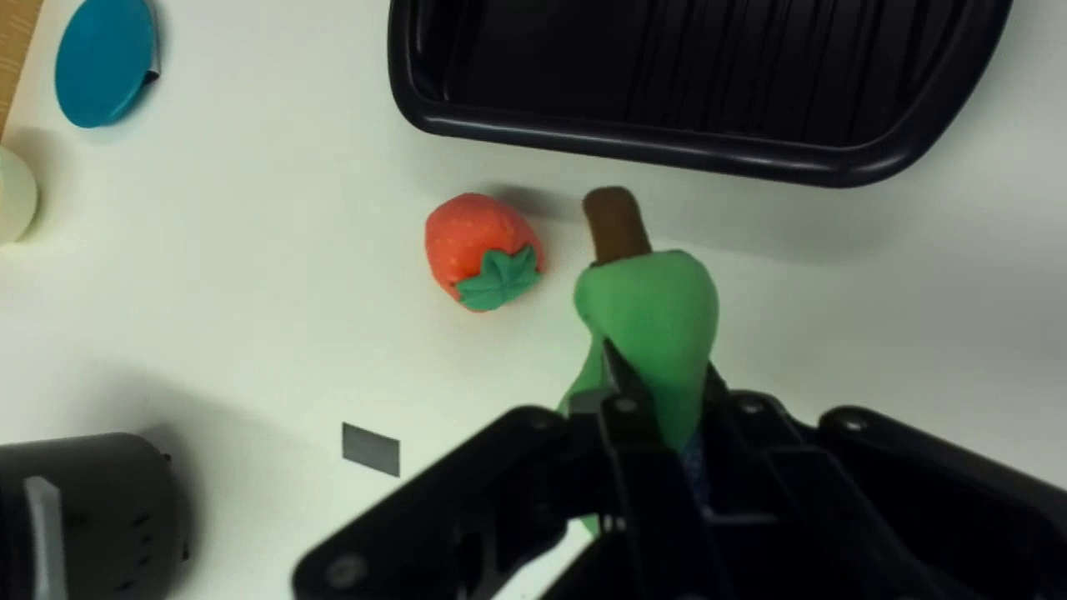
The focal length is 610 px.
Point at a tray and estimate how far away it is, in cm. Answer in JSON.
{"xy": [633, 146], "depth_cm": 24.6}
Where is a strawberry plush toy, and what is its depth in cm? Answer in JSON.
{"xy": [466, 238], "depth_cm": 25.5}
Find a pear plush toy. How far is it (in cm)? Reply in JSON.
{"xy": [654, 307], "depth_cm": 14.2}
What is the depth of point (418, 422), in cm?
30.7
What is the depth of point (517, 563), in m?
0.115
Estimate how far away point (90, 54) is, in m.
0.407
